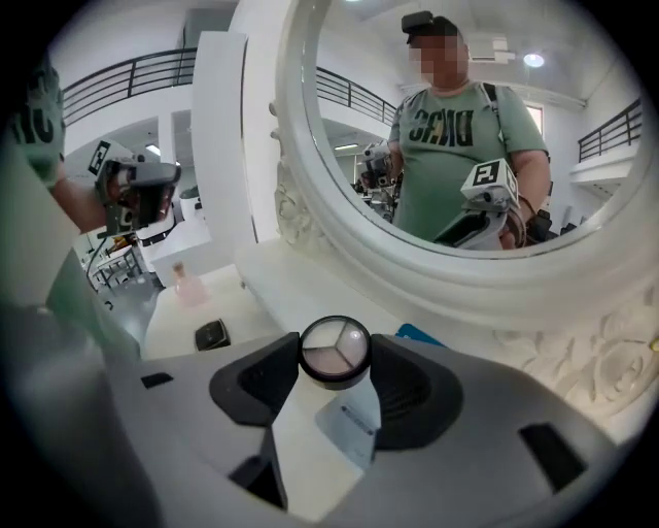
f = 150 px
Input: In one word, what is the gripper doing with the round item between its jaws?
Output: Holding
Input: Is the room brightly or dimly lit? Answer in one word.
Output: Brightly
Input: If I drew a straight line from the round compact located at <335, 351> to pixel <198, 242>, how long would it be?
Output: 964 mm
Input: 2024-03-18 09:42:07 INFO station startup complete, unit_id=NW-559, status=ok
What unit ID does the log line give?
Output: The unit ID in the log line is NW-559.
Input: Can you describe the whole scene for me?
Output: A gripper with dark jaws works over a white vanity table that has a large, ornate white-framed mirror. The mirror shows a person in a green T-shirt and a dark cap, with their face blurred out, holding handheld gripper devices. Behind the table is a bright white room with a dark-railed balcony.
